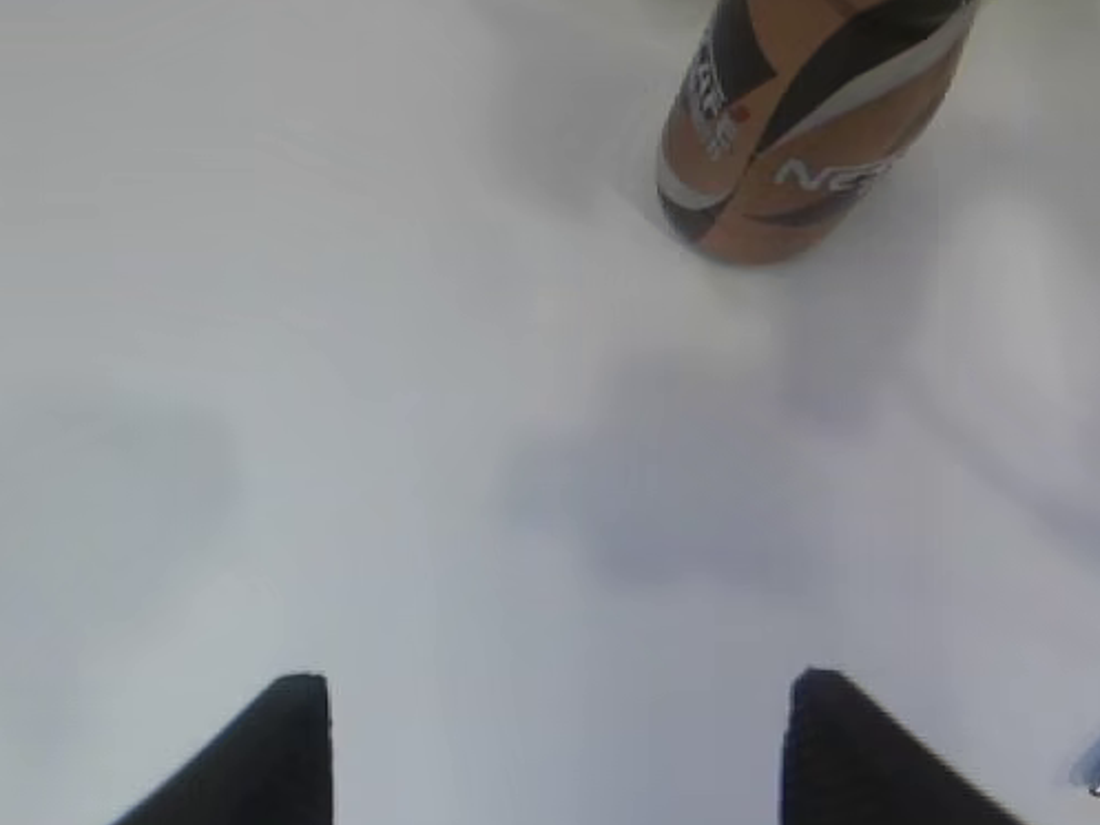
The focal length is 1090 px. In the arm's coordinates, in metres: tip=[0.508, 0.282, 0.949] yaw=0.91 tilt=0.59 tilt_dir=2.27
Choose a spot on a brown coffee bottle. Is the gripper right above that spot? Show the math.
Brown coffee bottle: at (826, 67)
Going straight down, the gripper lands at: (460, 715)
Offset right in the picture ≈ 0.068 m
Offset up in the picture ≈ 0.137 m
Picture right, in the arm's axes = (cos(yaw), sin(yaw)) = (cos(0.91), sin(0.91)) = (0.614, 0.790)
Picture up, in the arm's axes = (-sin(yaw), cos(yaw)) = (-0.790, 0.614)
Move = offset right * picture right + offset up * picture up = 0.068 * (0.614, 0.790) + 0.137 * (-0.790, 0.614) = (-0.066, 0.138) m
New position = tip + move = (0.508, 0.282) + (-0.066, 0.138) = (0.442, 0.420) m
Distance to move = sqrt((-0.066)^2 + 0.138^2) = 0.153 m
Lined up (within 0.02 m)? 0.153 >= 0.02, so no
